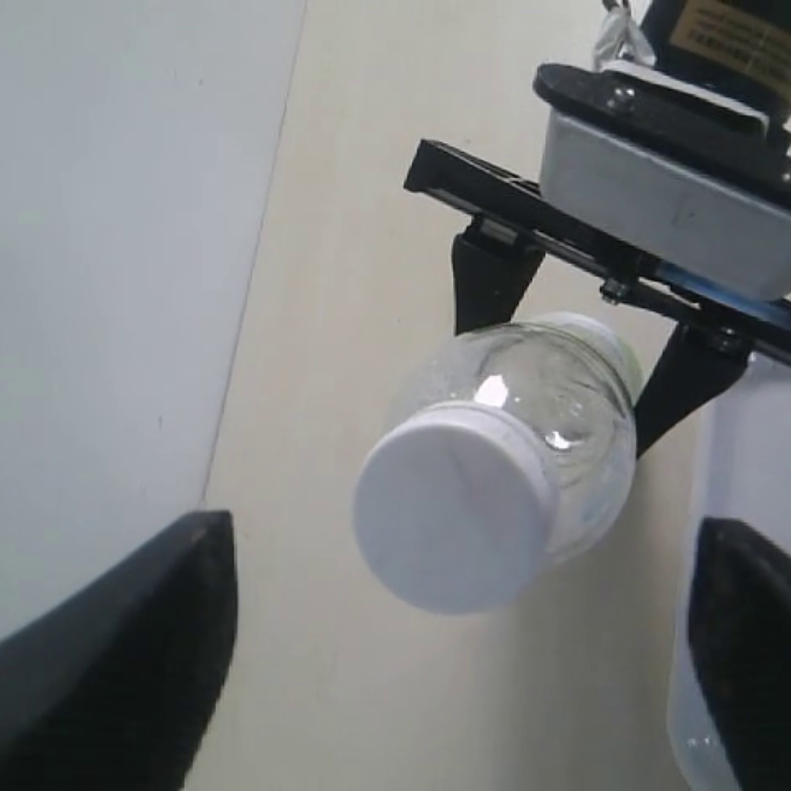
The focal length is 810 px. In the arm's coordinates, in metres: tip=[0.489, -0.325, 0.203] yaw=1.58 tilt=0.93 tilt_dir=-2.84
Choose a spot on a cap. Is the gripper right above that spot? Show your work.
Cap: pixel (452, 516)
Spot straight below the gripper: (690, 730)
Error right in the image ≈ -0.012 m
Error up in the image ≈ 0.016 m
Image right, in the arm's axes = (cos(yaw), sin(yaw)) = (cos(1.58), sin(1.58)) = (-0.009, 1.000)
Image up, in the arm's axes = (-sin(yaw), cos(yaw)) = (-1.000, -0.009)
Move = error right × image right + error up × image up = -0.012 × (-0.009, 1.000) + 0.016 × (-1.000, -0.009) = (-0.016, -0.012) m
Target = tip + move = (0.489, -0.325) + (-0.016, -0.012) = (0.473, -0.337) m
Length of the move = √((-0.016)² + (-0.012)²) = 0.02000 m
Lined up (within 0.02 m)? 0.02000 ≥ 0.02, so no
